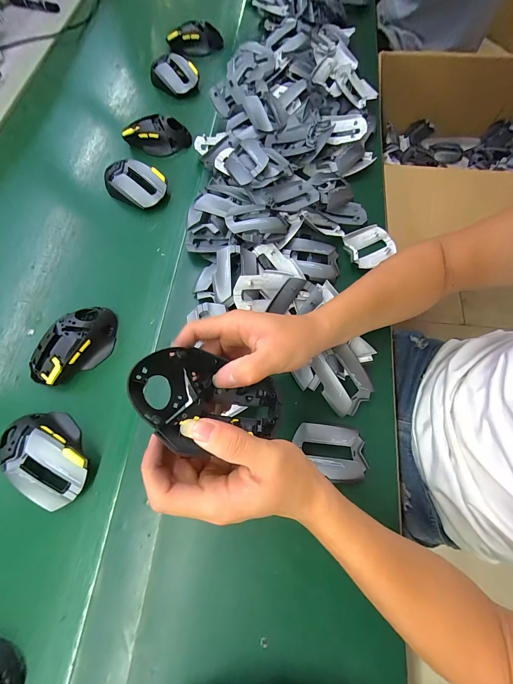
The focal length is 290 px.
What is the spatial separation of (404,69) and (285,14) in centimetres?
29.1

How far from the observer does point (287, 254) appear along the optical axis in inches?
15.55

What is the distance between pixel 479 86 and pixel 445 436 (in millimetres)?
912

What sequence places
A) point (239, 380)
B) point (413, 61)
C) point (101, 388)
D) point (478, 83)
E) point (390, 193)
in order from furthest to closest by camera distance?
point (478, 83)
point (413, 61)
point (390, 193)
point (101, 388)
point (239, 380)

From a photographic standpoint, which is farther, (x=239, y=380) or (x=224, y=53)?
(x=224, y=53)

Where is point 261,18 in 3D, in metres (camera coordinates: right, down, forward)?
(0.011, -0.727, 0.649)

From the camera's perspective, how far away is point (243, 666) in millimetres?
260

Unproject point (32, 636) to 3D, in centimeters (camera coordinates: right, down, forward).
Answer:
(-21.6, 28.3, 27.8)

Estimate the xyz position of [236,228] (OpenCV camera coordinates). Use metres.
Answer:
(-0.026, -0.151, 0.383)

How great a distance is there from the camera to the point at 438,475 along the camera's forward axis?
36.6 cm

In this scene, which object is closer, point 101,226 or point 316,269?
point 316,269

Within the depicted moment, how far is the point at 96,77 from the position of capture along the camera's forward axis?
780mm

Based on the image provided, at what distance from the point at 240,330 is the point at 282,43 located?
0.633m

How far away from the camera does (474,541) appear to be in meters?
0.368

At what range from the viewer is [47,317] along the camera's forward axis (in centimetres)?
39.4

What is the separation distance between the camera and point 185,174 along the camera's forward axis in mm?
478

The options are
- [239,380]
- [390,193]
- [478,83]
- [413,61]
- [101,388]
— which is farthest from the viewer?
[478,83]

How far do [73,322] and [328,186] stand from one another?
418mm

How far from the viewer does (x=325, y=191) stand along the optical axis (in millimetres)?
459

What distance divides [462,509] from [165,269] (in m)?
0.495

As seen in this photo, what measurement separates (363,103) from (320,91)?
82 mm

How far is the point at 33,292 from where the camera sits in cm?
41.0

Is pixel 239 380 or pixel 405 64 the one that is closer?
pixel 239 380
